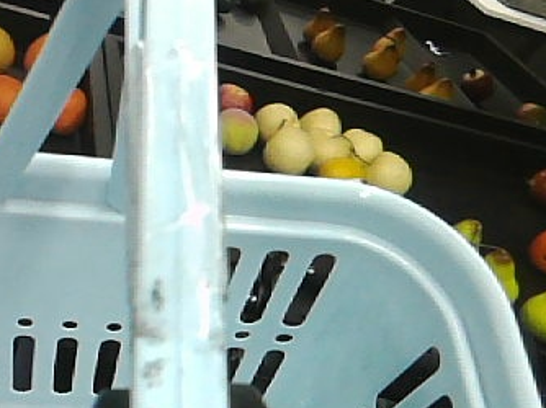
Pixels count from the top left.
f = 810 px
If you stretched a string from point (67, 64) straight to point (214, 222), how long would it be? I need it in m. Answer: About 0.09 metres
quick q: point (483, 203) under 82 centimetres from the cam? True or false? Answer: False
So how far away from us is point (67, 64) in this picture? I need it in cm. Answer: About 19 centimetres
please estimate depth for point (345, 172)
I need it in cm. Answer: About 128 centimetres
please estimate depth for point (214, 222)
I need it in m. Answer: About 0.12 metres
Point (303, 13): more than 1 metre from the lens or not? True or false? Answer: True
